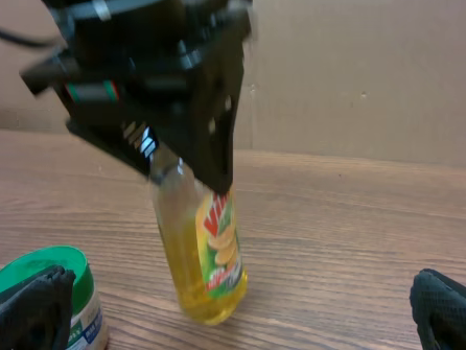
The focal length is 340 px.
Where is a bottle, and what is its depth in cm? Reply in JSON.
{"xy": [195, 214], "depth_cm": 20.8}
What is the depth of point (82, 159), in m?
0.635
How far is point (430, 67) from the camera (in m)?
0.521
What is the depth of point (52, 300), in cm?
8.5
